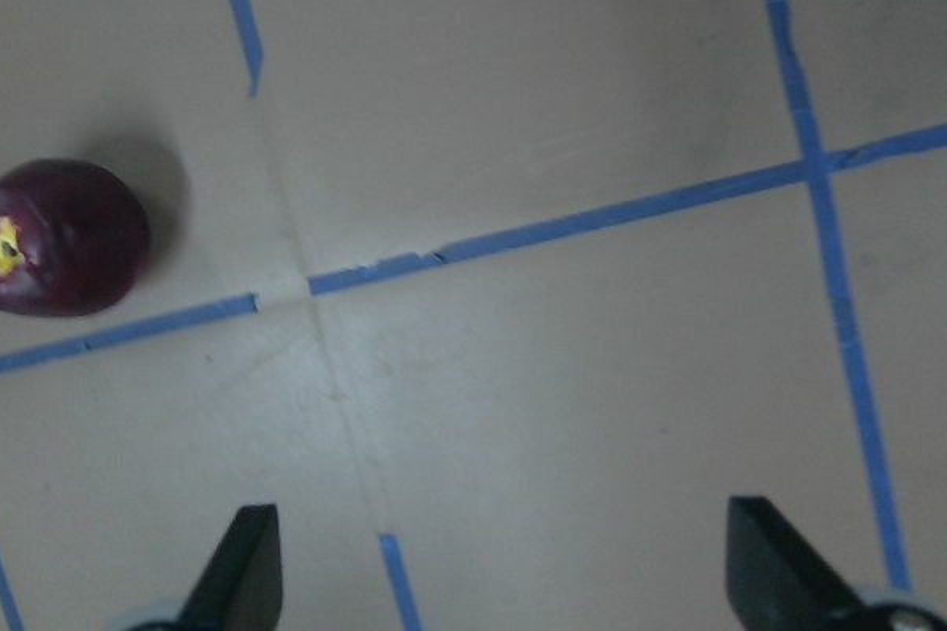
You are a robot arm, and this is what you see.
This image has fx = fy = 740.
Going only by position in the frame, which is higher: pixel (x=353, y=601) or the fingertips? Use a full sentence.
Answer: In the frame, the fingertips appear higher than pixel (x=353, y=601).
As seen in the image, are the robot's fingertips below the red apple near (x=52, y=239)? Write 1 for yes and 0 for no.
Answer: 1.
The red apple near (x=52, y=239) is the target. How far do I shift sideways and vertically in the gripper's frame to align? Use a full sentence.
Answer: The sideways and vertical offset from the gripper's axis to the red apple near (x=52, y=239) is 0.182 metres to the left and 0.045 metres up.
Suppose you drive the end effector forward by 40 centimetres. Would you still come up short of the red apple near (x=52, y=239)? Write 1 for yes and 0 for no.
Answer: 0
